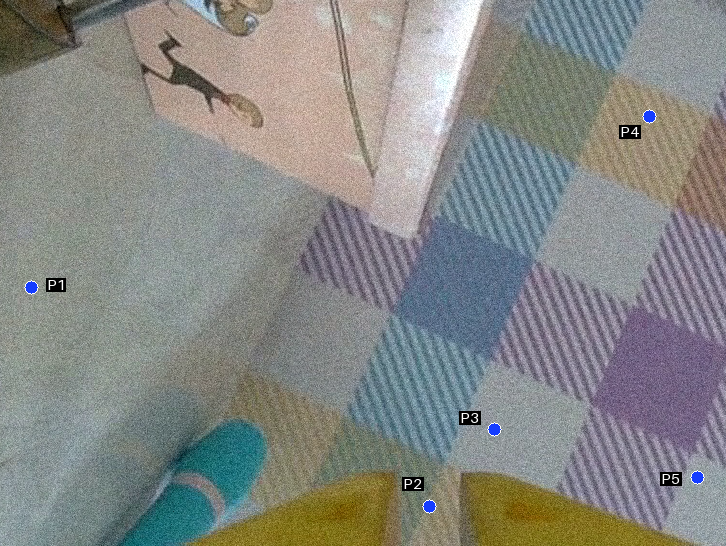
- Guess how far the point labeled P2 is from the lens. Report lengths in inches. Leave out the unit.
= 23.5
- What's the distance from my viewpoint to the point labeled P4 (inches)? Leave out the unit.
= 24.1
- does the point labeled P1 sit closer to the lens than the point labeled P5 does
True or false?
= True.
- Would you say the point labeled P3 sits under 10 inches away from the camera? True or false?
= False.
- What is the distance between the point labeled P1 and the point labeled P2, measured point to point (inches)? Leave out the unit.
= 17.8
